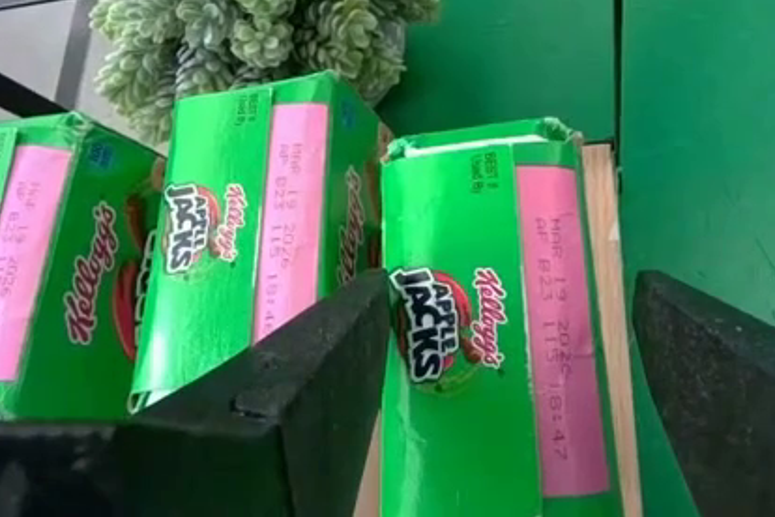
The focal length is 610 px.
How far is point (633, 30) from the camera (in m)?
0.30
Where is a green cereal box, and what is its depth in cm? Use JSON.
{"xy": [497, 411], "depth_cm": 9.5}
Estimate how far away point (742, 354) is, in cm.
7.2
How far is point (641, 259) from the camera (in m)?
0.26
